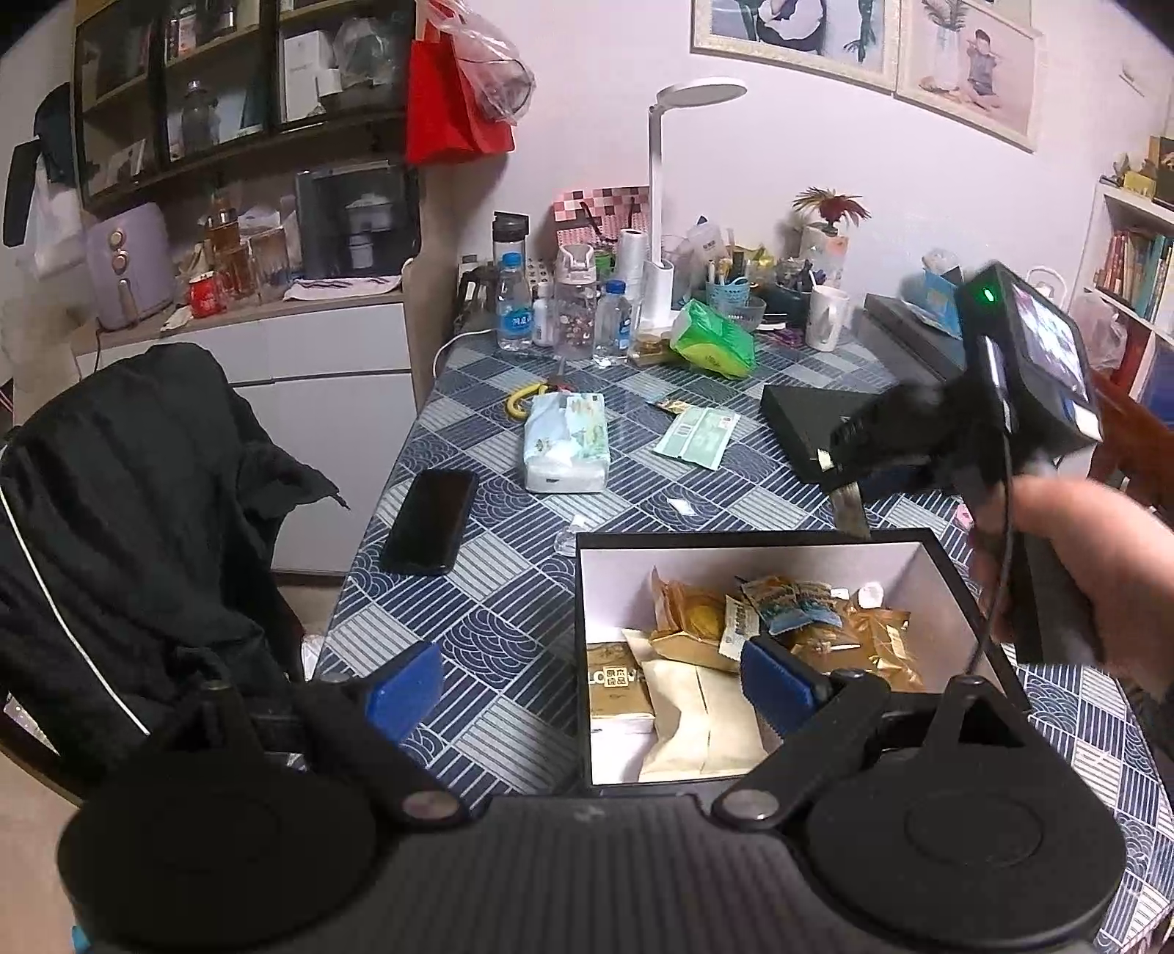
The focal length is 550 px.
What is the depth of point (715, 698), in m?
0.364
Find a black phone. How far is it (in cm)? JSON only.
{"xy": [425, 534], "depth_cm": 55.1}
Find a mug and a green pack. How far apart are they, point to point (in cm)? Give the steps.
Mug: at (829, 303), depth ~ 93.8 cm
Green pack: at (706, 339), depth ~ 82.4 cm
Difference in the image plane ~ 31.2 cm
Depth difference = 93.8 - 82.4 = 11.4 cm
Total distance = sqrt(difference in the image plane**2 + depth difference**2) = sqrt(31.2**2 + 11.4**2) = 33.2 cm
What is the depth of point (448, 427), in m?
0.730
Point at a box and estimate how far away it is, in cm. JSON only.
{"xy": [910, 564], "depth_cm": 44.3}
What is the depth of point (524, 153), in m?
1.039
